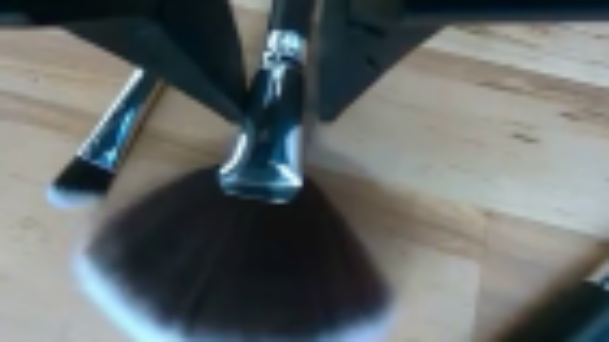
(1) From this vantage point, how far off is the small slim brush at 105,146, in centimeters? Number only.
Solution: 9.4
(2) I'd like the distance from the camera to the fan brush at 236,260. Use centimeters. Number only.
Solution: 8.1
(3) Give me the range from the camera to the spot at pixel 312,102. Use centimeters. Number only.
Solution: 9.2
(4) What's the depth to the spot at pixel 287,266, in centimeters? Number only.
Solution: 8.1
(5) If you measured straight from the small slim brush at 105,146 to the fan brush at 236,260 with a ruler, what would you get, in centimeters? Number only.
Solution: 4.3
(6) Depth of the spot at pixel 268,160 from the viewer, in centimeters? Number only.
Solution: 8.4
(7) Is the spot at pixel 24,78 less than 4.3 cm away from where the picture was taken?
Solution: no
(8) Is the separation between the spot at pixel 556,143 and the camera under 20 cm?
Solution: yes
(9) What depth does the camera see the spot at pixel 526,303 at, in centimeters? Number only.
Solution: 7.9
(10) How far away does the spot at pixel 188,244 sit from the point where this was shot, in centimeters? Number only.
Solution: 8.2
